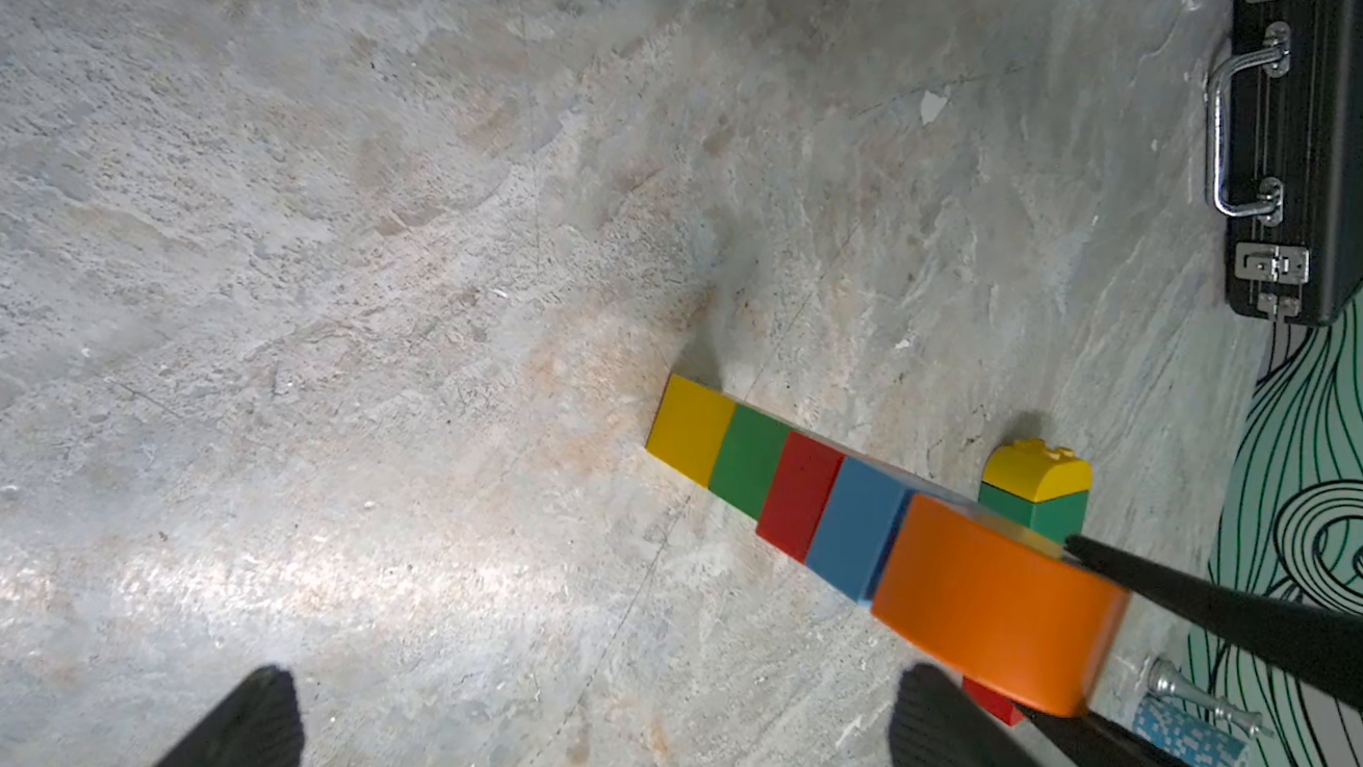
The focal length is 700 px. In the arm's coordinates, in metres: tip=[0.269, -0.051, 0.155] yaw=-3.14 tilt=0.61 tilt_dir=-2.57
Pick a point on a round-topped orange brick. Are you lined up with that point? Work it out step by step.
Round-topped orange brick: pixel (997, 607)
Where the gripper would land if it went straight down: (354, 400)
Error right in the image ~ 0.114 m
Error up in the image ~ -0.028 m
Image right, in the arm's axes = (cos(yaw), sin(yaw)) = (cos(-3.14), sin(-3.14)) = (-1.000, -0.002)
Image up, in the arm's axes = (-sin(yaw), cos(yaw)) = (0.002, -1.000)
Move = error right * image right + error up * image up = 0.114 * (-1.000, -0.002) + (-0.028) * (0.002, -1.000) = (-0.114, 0.028) m
Goal = tip + move = (0.269, -0.051) + (-0.114, 0.028) = (0.155, -0.023) m
Distance to move = sqrt((-0.114)**2 + 0.028**2) = 0.117 m
Lined up (within 0.02 m)? 0.117 >= 0.02, so no
